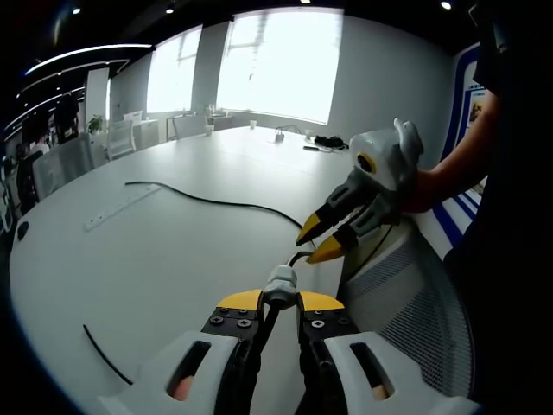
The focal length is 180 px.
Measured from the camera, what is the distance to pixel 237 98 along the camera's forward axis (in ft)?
8.417

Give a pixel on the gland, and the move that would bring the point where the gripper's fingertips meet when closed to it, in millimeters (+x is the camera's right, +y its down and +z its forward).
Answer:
(282, 281), offset (-2, -10, 0)

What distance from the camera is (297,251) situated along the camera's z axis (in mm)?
371

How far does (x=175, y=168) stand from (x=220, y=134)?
0.843 metres

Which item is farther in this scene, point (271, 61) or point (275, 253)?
point (271, 61)

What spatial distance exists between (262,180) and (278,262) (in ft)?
1.257

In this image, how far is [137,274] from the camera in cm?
24.3

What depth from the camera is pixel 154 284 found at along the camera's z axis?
0.782 feet

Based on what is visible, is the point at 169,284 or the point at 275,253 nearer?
the point at 169,284

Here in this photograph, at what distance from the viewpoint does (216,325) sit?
0.219 feet

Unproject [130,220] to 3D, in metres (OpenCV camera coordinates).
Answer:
(-0.382, 0.029, 0.353)

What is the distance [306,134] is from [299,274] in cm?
167.7

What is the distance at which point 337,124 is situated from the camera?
2191 millimetres

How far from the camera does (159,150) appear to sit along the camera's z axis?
2.942 feet

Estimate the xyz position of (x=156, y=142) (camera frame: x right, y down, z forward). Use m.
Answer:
(-2.469, -1.349, 2.878)

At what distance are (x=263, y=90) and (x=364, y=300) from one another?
292.5 centimetres

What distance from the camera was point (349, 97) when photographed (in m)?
1.951
